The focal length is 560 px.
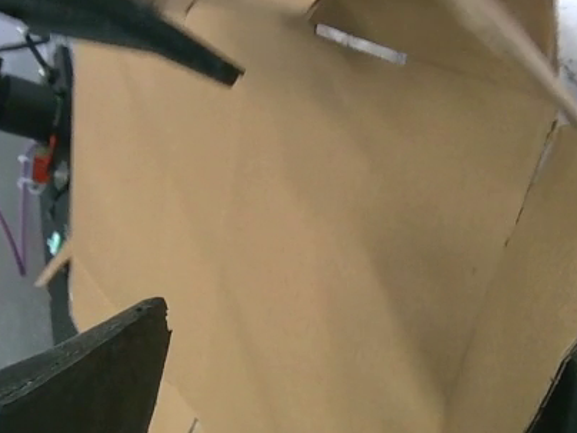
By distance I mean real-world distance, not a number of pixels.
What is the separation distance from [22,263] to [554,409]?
2.249ft

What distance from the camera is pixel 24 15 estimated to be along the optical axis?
15.1 cm

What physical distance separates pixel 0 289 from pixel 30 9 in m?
0.677

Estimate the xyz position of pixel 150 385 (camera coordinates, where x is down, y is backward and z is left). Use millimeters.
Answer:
(41, -138, 33)

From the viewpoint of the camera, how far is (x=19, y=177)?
0.740 metres

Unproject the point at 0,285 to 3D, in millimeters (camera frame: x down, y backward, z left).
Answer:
(87, -741, 360)

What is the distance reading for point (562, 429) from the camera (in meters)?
0.096

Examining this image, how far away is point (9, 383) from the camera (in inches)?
3.70

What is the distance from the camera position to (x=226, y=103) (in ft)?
1.005

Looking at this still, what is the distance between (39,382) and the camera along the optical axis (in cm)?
9.4

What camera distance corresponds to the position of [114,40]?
0.156 metres

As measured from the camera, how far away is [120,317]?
13.4 cm

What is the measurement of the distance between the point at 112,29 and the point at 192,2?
0.073 feet

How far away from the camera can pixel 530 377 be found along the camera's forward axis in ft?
0.373

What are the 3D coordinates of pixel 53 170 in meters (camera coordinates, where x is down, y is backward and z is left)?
(-0.050, -0.649, 0.257)
